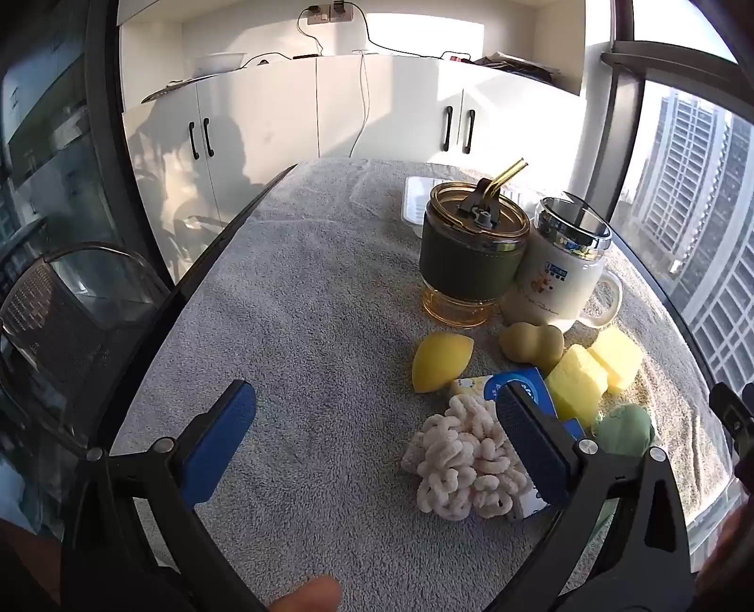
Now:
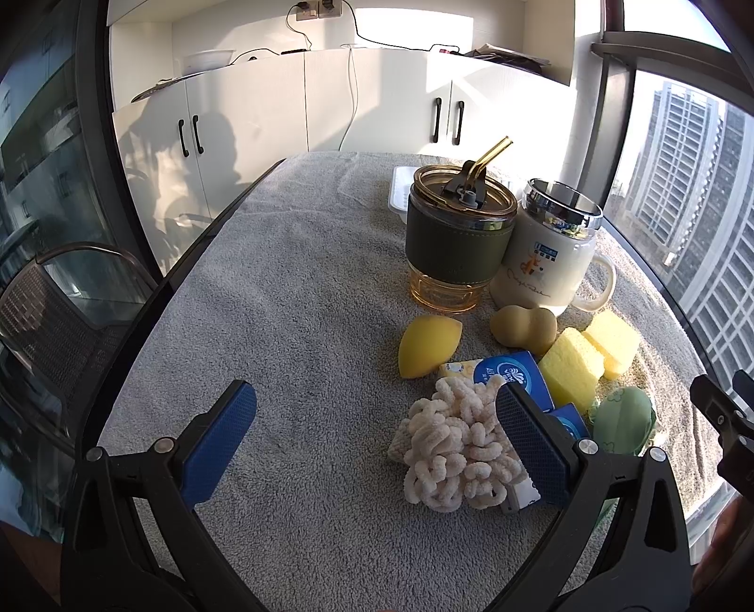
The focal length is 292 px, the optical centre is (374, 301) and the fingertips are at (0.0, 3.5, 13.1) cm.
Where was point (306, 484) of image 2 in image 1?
[322, 493]
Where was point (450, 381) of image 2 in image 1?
[463, 398]
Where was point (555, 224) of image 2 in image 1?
[566, 245]
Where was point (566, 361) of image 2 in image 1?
[571, 377]
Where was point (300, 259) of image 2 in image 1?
[314, 270]
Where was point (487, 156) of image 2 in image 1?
[503, 176]
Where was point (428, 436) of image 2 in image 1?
[442, 450]
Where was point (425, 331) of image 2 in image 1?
[438, 347]
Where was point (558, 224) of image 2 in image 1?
[568, 244]
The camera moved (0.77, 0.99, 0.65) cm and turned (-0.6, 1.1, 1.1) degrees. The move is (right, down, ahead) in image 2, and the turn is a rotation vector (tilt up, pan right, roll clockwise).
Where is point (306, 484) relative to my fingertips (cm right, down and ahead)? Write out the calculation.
Match in image 1: (322, 493)
Lens distortion: too large to triangulate
Estimated depth ≈ 14.9 cm
Right of the camera ≈ -4.2 cm
Down from the camera ≈ 11.2 cm
From the fingertips = (right, down, depth) - fingertips = (-4.2, 11.2, 14.9) - (0.0, 3.5, 13.1) = (-4.2, 7.7, 1.8) cm
If I closed now, would that point be between the fingertips? no
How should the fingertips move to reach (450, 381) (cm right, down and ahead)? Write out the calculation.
Match in image 1: (463, 398)
Lens distortion: too large to triangulate
Estimated depth ≈ 14.8 cm
Right of the camera ≈ 4.1 cm
Down from the camera ≈ 4.3 cm
From the fingertips = (right, down, depth) - fingertips = (4.1, 4.3, 14.8) - (0.0, 3.5, 13.1) = (4.1, 0.8, 1.7) cm
If I closed now, would that point be between the fingertips? maybe
